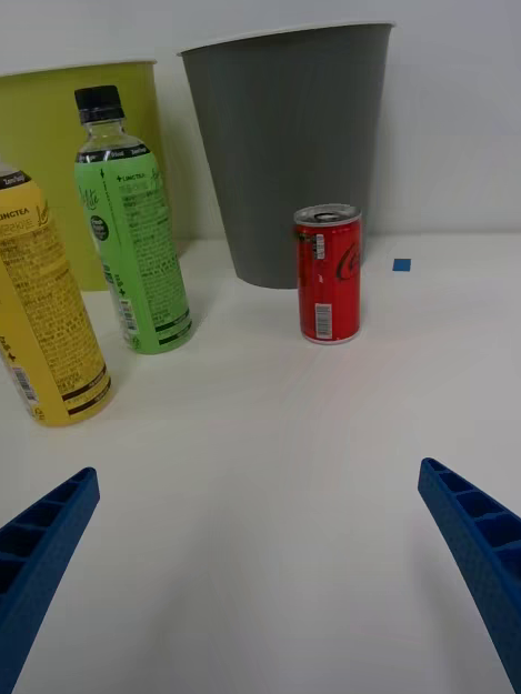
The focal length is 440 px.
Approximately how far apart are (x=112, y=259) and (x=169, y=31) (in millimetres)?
352

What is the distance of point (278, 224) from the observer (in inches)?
17.01

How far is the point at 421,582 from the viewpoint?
19.5cm

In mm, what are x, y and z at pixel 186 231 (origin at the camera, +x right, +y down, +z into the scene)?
(-113, -175, 659)

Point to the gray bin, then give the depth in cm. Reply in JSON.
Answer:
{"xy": [289, 149], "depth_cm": 38.9}

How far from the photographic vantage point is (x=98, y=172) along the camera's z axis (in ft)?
1.003

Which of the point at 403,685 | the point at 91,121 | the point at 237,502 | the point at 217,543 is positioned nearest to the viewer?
the point at 403,685

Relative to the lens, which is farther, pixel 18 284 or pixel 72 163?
pixel 72 163

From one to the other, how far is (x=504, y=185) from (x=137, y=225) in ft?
1.448

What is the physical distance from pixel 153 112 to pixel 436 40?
0.313 meters

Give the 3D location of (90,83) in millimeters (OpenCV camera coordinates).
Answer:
(-160, -249, 408)

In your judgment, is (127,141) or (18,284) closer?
(18,284)

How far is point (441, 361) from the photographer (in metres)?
0.331

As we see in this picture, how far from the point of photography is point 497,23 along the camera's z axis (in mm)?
441

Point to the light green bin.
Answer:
(78, 137)

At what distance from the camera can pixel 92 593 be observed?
20.7 cm

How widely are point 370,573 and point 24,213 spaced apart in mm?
264

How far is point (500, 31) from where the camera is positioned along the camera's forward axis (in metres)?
0.444

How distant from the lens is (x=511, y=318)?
0.372 m

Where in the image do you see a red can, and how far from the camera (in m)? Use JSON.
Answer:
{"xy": [329, 275], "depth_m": 0.333}
